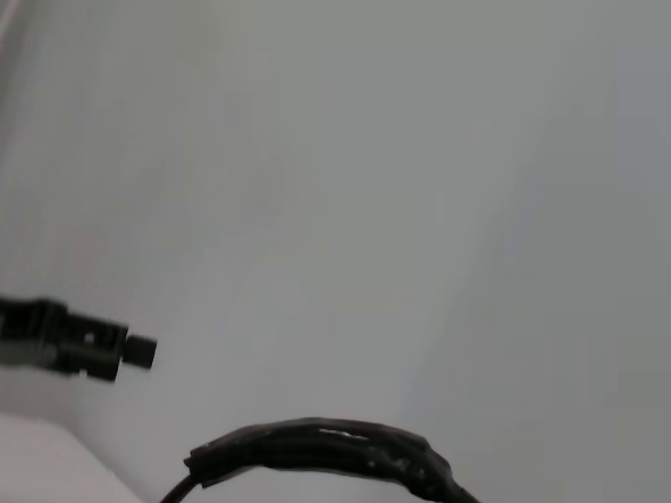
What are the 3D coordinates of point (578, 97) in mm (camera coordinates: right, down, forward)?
(171, -109, 488)

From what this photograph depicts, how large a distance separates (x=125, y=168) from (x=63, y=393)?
0.849 feet

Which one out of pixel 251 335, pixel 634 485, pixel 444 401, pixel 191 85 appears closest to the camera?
pixel 634 485

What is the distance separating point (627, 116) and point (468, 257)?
14.3 cm

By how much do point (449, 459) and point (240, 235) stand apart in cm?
29.0

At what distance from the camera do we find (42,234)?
85.8 centimetres

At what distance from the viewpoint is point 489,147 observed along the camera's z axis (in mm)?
520

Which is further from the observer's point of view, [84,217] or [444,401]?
[84,217]

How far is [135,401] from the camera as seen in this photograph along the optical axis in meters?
0.69

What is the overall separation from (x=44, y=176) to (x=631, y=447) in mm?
754

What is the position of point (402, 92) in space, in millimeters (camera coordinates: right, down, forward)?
(56, -134, 579)

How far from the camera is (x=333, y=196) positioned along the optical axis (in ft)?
1.96

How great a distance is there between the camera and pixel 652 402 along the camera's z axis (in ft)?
1.35

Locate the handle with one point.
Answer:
(316,449)

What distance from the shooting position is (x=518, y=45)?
52.6 centimetres

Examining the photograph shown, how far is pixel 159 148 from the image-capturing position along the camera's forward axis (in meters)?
0.76

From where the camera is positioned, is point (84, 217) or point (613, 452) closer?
point (613, 452)

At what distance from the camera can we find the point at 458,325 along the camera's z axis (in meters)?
0.50
